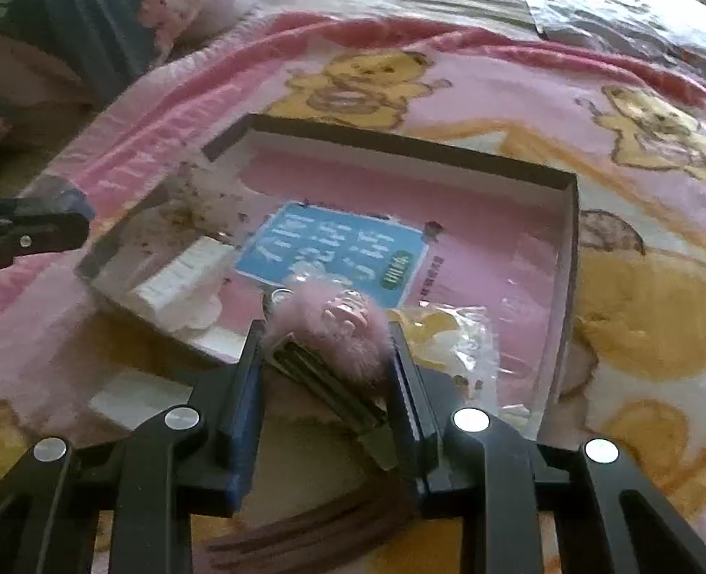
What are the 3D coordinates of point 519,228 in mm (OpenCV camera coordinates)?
(125, -41, 314)

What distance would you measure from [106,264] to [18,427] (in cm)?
13.7

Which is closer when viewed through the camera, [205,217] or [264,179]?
[205,217]

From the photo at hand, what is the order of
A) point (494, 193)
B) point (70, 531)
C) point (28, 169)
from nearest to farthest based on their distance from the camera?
point (70, 531)
point (494, 193)
point (28, 169)

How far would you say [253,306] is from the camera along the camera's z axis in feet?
0.928

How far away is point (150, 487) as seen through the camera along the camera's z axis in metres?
0.060

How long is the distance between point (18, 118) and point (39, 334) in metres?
0.374

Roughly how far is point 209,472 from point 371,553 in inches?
5.89

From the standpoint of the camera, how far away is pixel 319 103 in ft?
1.535

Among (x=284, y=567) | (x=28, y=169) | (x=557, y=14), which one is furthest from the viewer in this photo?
(x=557, y=14)

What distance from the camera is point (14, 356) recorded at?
256 mm

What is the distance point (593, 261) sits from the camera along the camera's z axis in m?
0.292

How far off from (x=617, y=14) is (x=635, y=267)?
0.796m

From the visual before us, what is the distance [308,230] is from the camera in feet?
1.065

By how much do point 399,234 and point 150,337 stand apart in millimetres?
184

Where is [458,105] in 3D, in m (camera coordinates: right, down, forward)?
(0.118, -0.195, 0.445)

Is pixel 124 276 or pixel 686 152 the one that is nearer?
pixel 124 276

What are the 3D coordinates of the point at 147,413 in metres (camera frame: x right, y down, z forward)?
(-0.107, 0.070, 0.210)

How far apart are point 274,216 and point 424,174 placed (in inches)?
5.05

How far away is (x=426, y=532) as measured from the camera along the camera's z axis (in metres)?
0.188

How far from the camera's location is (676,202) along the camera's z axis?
324 mm

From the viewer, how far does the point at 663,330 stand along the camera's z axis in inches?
9.67
